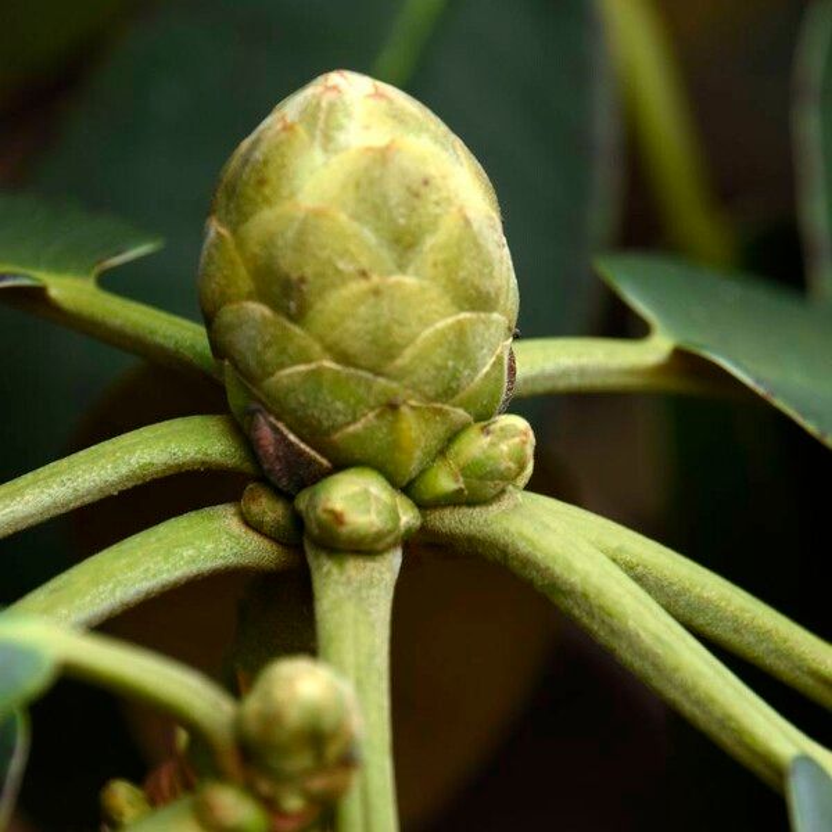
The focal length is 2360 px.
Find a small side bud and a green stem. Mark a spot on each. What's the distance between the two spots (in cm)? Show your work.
Small side bud: at (300, 735), depth ≈ 14.2 cm
Green stem: at (362, 664), depth ≈ 15.8 cm
Difference across the image ≈ 0.4 cm
Depth difference = 15.8 - 14.2 = 1.6 cm
Straight-line distance = √(difference across the image² + depth difference²) = √(0.4² + 1.6²) = 1.6 cm
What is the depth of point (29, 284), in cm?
19.7
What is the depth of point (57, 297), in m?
0.197
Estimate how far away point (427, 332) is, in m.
0.171
